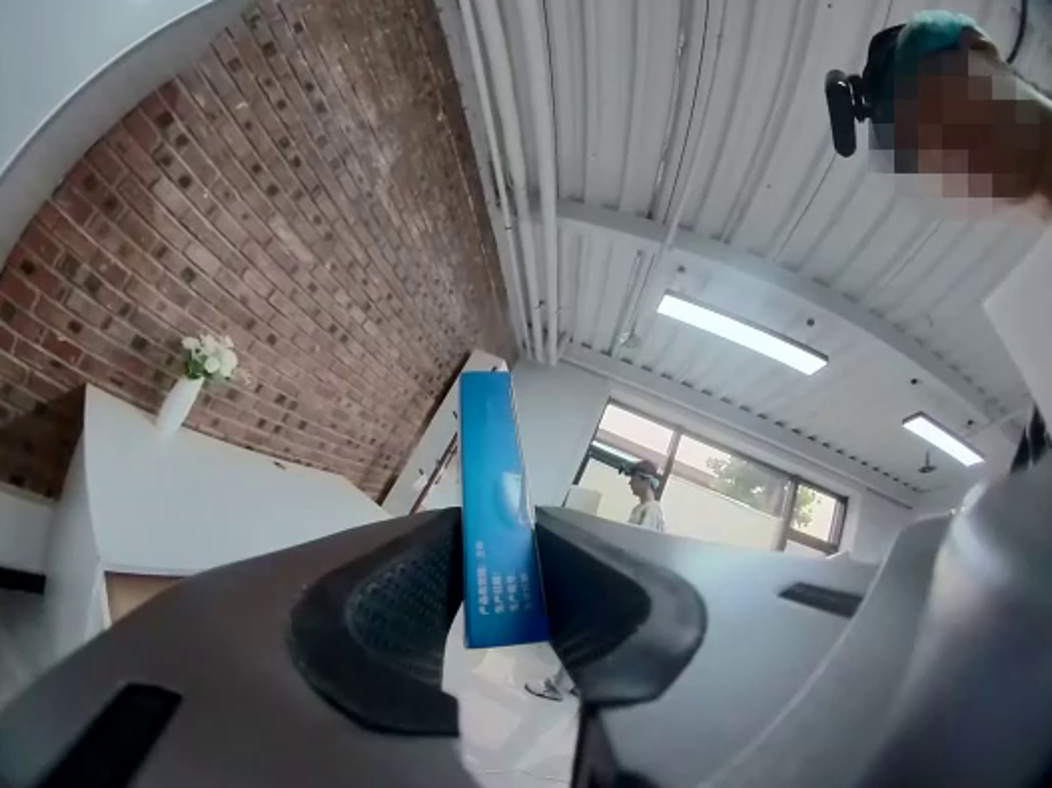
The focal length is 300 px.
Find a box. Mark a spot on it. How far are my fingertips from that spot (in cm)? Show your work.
Where the fingertips would meet: at (513, 501), depth ≈ 11.0 cm
Box: at (502, 509), depth ≈ 9.7 cm
Ahead = object depth − fingertip depth = 9.7 − 11.0 = -1.3 cm
Right of the fingertips ≈ -0.5 cm
Down from the fingertips ≈ -0.3 cm
Distance = √(ahead² + right² + down²) = √((-1.3)² + (-0.5)² + (-0.3)²) = 1.4 cm
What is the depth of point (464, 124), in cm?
128.2
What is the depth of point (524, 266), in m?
2.142
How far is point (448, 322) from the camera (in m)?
1.861
